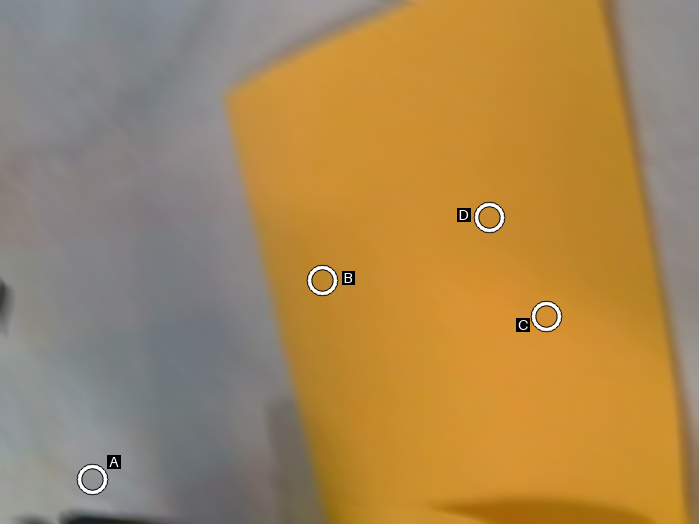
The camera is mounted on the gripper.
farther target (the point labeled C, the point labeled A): point labeled A
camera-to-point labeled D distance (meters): 0.138
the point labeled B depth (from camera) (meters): 0.174
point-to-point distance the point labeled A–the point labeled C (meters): 0.207
